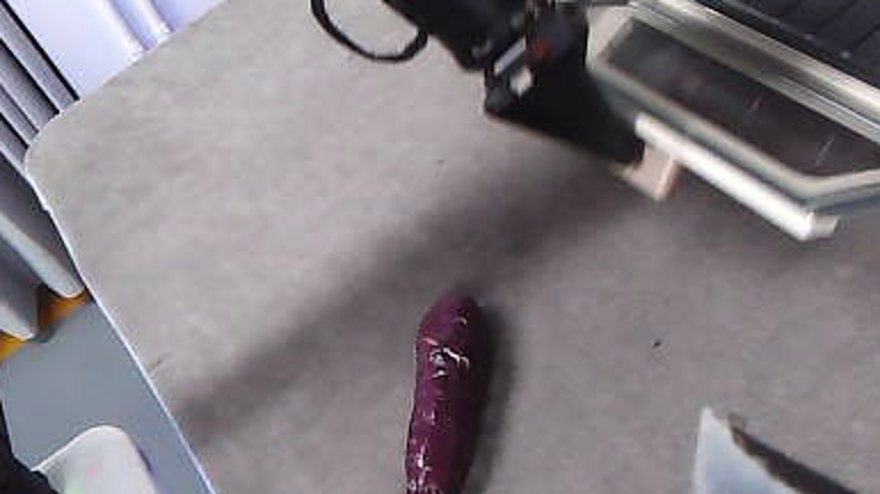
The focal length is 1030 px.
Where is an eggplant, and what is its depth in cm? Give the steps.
Location: (437, 431)
Opposite edges: (408, 436), (476, 443)
Size in pixels = sqrt((476 - 408)^2 + (443 - 436)^2) = 68 px
True size ≈ 3.8 cm
Depth = focal length * true size / size in pixels = 1030 * 3.8 / 68 = 57.6 cm
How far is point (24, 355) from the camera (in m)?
1.880
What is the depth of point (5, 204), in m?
1.711
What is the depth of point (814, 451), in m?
0.510
